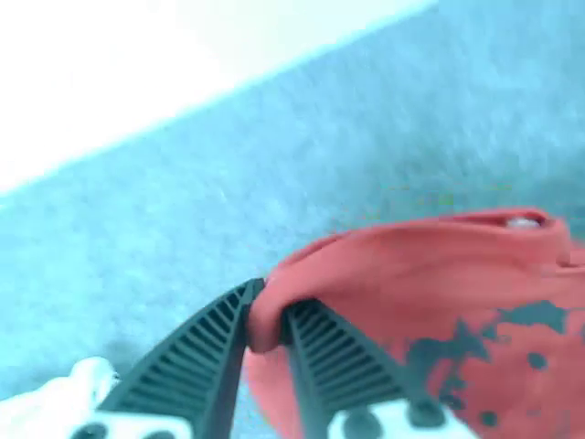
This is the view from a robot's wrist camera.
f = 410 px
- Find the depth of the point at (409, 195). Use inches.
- About 13.7 inches
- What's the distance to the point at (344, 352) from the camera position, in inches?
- About 3.8 inches
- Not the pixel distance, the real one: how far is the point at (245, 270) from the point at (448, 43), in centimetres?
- About 28.0 centimetres
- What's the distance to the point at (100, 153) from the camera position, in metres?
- About 0.419 metres
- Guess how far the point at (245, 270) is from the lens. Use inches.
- About 13.8 inches
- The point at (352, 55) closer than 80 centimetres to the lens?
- Yes
